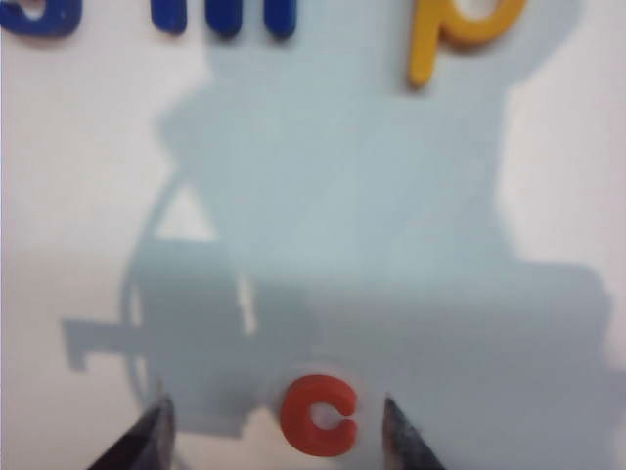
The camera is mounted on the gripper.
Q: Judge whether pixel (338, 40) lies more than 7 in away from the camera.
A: nope
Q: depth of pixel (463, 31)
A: 96 mm
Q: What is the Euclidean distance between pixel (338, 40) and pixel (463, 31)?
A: 27 mm
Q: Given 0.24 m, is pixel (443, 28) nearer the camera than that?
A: yep
